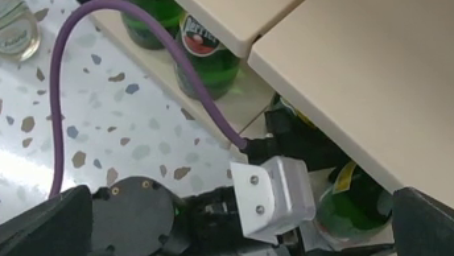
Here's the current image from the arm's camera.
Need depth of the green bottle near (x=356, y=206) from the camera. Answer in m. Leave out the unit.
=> 0.431
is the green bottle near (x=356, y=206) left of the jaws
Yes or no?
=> No.
